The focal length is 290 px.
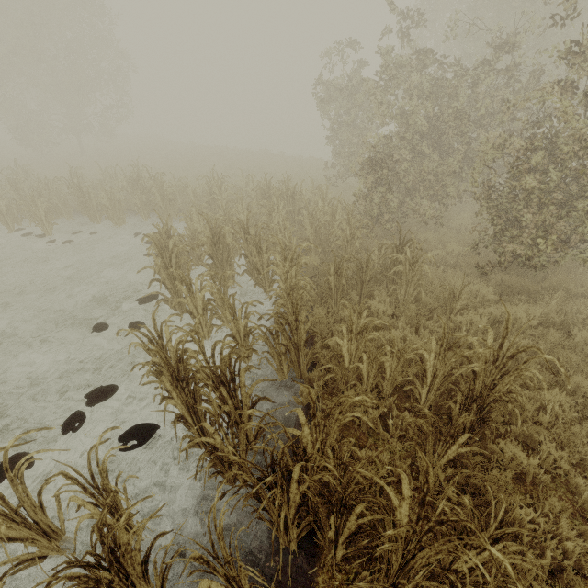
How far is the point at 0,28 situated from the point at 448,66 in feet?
97.0

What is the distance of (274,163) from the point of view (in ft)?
69.5

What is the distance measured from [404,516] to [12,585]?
4284 mm

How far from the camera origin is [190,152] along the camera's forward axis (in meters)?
26.6

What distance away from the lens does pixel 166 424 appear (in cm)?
471

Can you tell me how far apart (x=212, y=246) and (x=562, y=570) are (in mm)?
7291

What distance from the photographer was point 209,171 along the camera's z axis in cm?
1812

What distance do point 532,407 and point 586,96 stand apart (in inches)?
192

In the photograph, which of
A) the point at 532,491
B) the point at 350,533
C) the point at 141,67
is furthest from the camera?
the point at 141,67

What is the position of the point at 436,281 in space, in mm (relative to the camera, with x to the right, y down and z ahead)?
(3276, -284, 6742)

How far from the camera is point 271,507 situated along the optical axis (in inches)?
109

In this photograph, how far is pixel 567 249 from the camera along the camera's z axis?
590 cm

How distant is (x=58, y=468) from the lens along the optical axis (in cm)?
425

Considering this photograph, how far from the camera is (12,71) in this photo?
803 inches

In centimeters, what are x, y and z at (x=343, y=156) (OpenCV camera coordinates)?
(224, -625, 1338)

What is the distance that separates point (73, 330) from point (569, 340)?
1035 cm

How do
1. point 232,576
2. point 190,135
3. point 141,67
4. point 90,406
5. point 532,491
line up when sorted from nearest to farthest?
point 232,576 → point 532,491 → point 90,406 → point 190,135 → point 141,67

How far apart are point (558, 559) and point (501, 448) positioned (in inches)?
50.7

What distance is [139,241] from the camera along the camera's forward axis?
1092cm

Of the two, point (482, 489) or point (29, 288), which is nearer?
point (482, 489)

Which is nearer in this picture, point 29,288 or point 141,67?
point 29,288

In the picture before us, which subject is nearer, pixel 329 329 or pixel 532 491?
pixel 532 491

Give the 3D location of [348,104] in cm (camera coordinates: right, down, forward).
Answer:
(222, -771, 1195)
